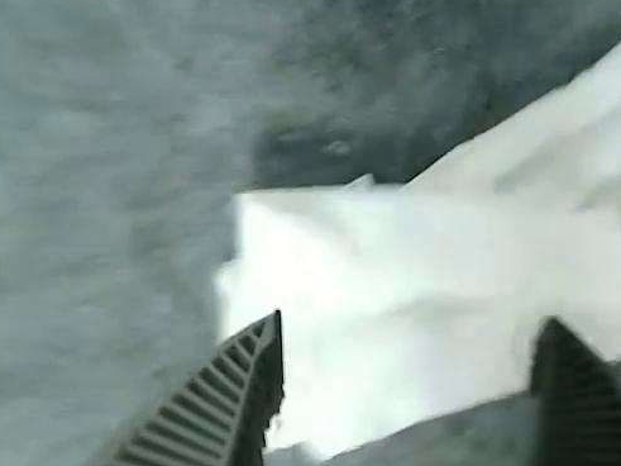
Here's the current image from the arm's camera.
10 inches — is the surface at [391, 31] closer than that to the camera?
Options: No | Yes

Yes

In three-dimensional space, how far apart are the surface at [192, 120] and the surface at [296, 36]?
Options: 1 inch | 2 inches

2 inches

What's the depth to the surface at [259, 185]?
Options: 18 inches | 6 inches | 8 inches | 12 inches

8 inches

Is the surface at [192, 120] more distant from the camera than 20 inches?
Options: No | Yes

No

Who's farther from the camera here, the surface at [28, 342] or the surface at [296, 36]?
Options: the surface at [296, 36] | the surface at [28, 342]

the surface at [28, 342]

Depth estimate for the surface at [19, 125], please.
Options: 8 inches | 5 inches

8 inches

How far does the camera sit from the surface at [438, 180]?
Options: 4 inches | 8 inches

8 inches

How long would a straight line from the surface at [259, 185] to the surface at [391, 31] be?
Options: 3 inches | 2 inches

3 inches

